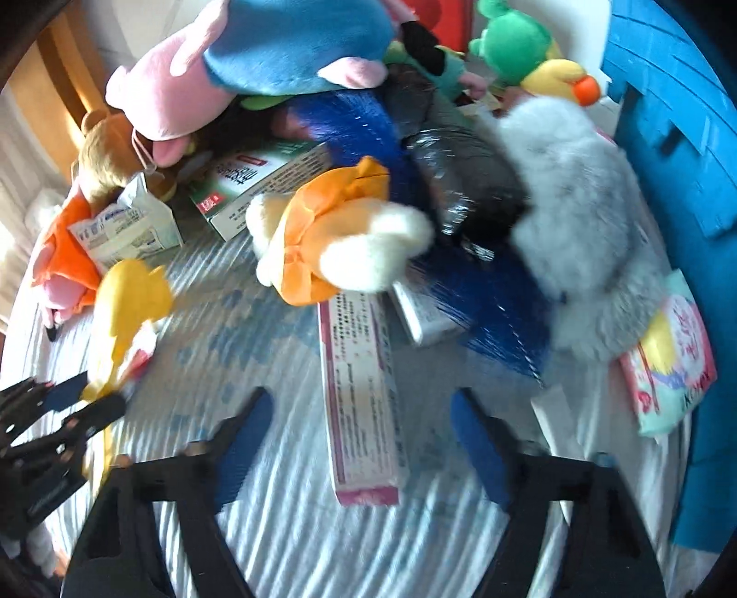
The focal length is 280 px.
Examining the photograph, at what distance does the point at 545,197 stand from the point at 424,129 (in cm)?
6.1

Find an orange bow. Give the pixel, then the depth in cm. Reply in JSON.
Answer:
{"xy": [301, 264], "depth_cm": 11.1}

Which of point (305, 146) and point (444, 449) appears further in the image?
point (305, 146)

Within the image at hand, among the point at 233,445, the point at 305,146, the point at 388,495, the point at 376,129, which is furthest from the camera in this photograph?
the point at 305,146

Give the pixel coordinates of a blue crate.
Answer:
(668, 115)

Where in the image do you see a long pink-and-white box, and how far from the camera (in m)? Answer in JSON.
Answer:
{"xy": [364, 437], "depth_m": 0.112}

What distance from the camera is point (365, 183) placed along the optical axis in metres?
0.114

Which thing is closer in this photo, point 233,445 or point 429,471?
point 233,445

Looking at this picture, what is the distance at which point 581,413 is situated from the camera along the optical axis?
0.111 meters

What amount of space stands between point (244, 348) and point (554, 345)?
0.163 m

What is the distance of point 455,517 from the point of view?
0.103m

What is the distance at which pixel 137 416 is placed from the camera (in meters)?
0.135

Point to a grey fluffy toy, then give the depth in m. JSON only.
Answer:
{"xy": [581, 207], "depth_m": 0.076}

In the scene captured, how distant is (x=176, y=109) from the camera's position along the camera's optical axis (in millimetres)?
108

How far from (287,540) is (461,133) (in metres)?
0.205

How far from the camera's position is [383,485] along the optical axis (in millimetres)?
101

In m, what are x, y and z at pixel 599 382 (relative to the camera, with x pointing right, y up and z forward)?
(0.135, -0.039, 0.116)

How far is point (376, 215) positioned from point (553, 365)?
0.372ft

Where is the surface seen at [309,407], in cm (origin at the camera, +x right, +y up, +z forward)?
(-2.7, -4.6, 13.3)

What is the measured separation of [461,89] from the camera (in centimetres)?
17.6

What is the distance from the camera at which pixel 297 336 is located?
14.9 cm
